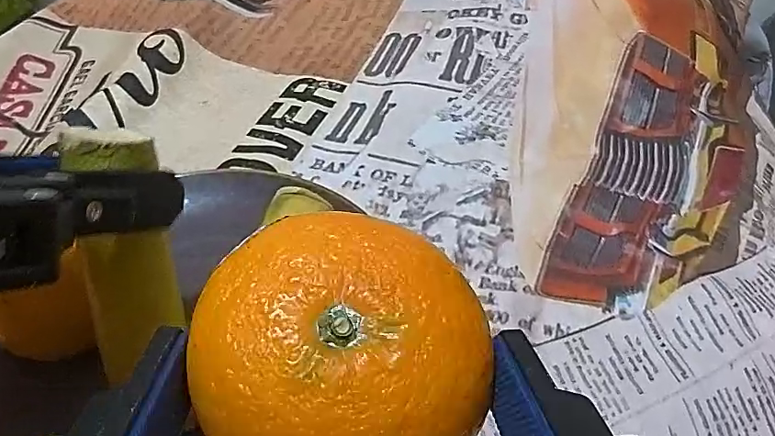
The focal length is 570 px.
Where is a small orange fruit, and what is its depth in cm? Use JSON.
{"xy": [340, 357], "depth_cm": 9.4}
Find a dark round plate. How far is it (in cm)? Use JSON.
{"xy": [28, 398], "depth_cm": 20.9}
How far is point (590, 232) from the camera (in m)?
0.26
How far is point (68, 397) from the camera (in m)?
0.21
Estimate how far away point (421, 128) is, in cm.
34.8
